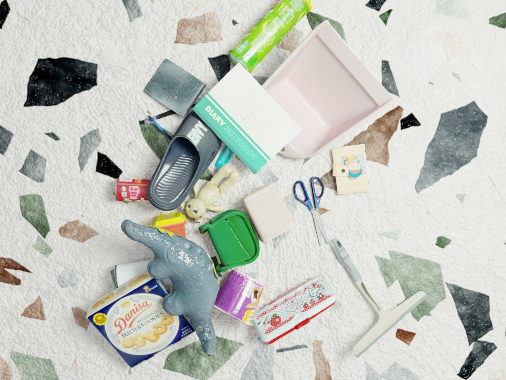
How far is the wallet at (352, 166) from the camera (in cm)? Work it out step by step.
Edges: (347, 145), (352, 193)
Real span across the view ≈ 11.6 cm
Apparent span = √((352 - 347)² + (193 - 145)²) = 48 px
Focal length ≈ 480 px
Depth = focal length · real span / apparent span = 480 · 11.6 / 48 = 116.0 cm
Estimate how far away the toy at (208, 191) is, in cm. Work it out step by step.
Edges: (184, 211), (239, 175)
Real span across the view ≈ 15.3 cm
Apparent span = √((239 - 184)² + (211 - 175)²) = 66 px
Depth = focal length · real span / apparent span = 480 · 15.3 / 66 = 111.3 cm
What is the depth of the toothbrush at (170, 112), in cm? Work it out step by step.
Edges: (139, 121), (194, 106)
Real span across the view ≈ 13.6 cm
Apparent span = √((194 - 139)² + (121 - 106)²) = 57 px
Depth = focal length · real span / apparent span = 480 · 13.6 / 57 = 114.5 cm
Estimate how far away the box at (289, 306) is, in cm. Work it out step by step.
Edges: (257, 332), (330, 287)
Real span across the view ≈ 20.2 cm
Apparent span = √((330 - 257)² + (332 - 287)²) = 86 px
Depth = focal length · real span / apparent span = 480 · 20.2 / 86 = 112.7 cm
